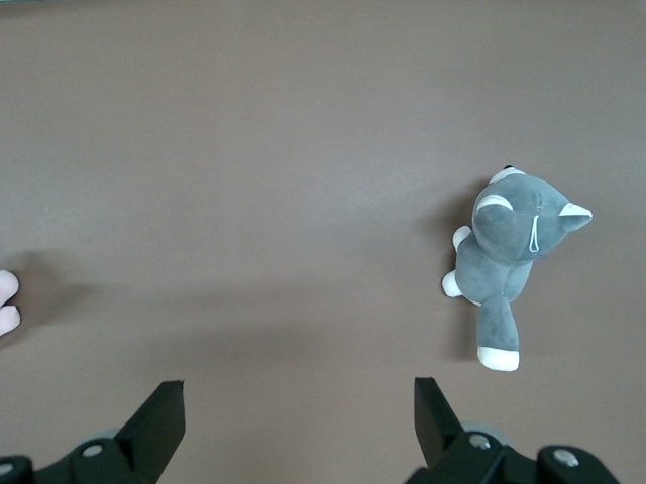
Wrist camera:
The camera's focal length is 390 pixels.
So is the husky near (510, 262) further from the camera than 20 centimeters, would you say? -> yes
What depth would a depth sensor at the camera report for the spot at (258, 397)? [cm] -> approx. 62.3 centimeters
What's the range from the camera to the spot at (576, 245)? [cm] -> approx. 61.8 centimeters
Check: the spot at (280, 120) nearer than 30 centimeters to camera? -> no
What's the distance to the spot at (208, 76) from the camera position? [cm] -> approx. 60.3 centimeters
